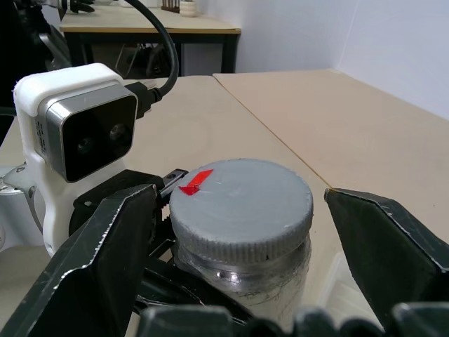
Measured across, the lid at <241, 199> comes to 47 millimetres.
